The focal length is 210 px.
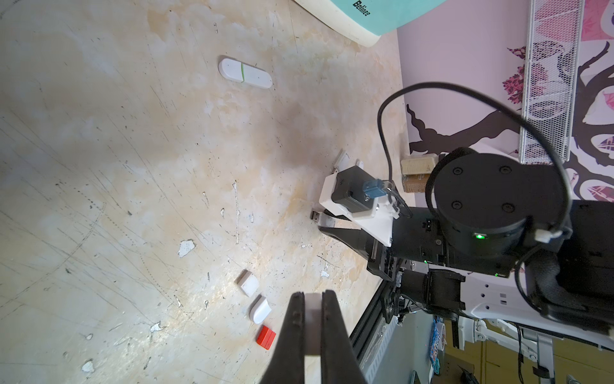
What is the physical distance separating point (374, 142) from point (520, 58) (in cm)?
42.4

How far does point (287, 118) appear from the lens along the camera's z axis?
0.270 meters

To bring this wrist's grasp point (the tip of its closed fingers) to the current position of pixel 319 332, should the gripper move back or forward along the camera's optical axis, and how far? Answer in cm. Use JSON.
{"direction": "back", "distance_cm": 1.9}

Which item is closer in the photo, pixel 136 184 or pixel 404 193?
pixel 136 184

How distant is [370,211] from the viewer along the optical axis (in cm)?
20.1

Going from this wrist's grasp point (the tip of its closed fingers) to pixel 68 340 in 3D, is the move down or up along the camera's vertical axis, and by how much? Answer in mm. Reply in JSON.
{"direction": "down", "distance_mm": 36}

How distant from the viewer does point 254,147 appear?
0.231 m

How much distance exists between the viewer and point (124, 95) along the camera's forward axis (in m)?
0.149

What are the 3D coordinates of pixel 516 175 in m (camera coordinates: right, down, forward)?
(0.145, -0.006, 0.150)

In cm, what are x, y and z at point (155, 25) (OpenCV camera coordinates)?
(-11.8, -11.4, 16.4)

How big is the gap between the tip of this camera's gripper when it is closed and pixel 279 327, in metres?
0.192

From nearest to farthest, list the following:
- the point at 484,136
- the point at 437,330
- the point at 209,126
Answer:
the point at 209,126
the point at 484,136
the point at 437,330

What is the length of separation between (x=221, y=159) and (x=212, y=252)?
8.0 centimetres

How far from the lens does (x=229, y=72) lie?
203 mm

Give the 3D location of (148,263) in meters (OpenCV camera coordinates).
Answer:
(-0.118, 0.054, 0.157)

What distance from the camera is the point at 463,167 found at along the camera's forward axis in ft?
0.548

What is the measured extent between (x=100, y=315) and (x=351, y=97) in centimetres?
40.6

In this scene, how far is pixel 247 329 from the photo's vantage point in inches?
8.59

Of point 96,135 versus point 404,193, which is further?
point 404,193

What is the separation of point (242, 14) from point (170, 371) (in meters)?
0.309

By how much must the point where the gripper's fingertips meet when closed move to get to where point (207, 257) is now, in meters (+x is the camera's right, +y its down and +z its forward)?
(-0.090, 0.010, 0.095)

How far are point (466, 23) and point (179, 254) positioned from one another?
0.773 metres

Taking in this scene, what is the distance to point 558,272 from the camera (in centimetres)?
16.9

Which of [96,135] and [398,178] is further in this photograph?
[398,178]

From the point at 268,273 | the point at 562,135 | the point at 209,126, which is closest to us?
the point at 209,126

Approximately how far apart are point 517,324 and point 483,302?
0.193ft

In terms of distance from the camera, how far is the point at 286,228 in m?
0.264
